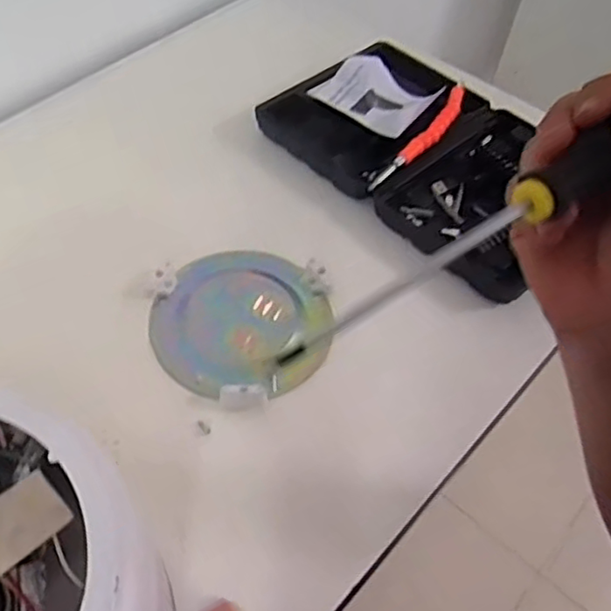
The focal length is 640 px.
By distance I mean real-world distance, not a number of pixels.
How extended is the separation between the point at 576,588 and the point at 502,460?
0.26 meters

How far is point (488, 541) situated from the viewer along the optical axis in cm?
119.7

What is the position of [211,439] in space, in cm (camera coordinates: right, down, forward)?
(-7.6, 10.5, 49.7)

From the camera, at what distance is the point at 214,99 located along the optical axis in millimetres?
762

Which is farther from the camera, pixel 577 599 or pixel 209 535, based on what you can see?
pixel 577 599

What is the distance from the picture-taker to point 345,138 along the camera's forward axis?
70.4cm

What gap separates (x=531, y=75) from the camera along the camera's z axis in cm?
147.0

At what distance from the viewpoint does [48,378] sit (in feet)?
1.74

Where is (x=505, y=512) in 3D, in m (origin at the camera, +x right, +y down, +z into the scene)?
(0.347, 0.368, 1.159)

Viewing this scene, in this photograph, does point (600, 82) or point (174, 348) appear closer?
point (600, 82)

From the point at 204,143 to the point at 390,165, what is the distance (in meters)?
0.21

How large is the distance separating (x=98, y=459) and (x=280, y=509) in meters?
0.21

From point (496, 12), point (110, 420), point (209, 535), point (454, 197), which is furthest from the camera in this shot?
point (496, 12)

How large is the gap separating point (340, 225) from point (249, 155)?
0.14 meters

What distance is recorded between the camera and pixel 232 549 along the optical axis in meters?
0.45

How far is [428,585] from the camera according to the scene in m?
1.27

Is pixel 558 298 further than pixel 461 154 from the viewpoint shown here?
No

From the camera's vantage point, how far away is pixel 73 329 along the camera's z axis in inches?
21.93

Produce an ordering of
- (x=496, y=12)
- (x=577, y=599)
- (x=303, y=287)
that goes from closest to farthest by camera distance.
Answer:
(x=303, y=287) → (x=577, y=599) → (x=496, y=12)

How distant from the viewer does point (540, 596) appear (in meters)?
1.18

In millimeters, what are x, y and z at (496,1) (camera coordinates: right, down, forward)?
(386, -625, 1389)

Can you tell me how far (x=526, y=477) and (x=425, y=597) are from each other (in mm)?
359

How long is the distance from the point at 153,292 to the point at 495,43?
117.8 cm
